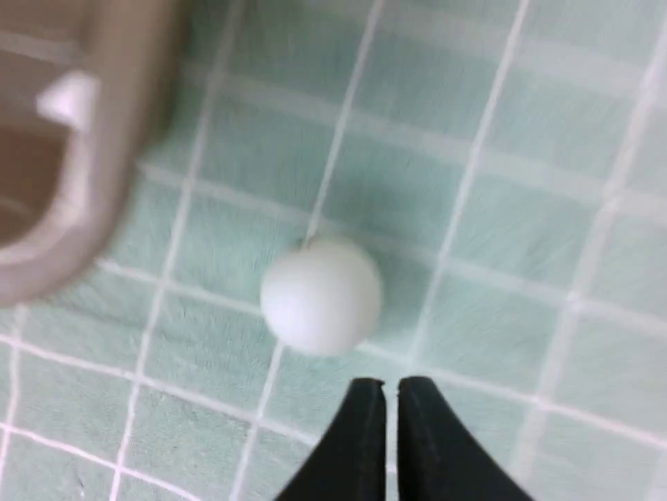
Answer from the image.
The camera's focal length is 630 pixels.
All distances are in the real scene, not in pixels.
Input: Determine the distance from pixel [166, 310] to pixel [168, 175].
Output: About 4.9 centimetres.
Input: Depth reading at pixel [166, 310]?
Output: About 23.3 centimetres.
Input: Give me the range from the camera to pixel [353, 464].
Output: About 8.4 centimetres.
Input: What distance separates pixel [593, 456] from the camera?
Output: About 21.1 centimetres.
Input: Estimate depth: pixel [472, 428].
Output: About 21.8 centimetres.
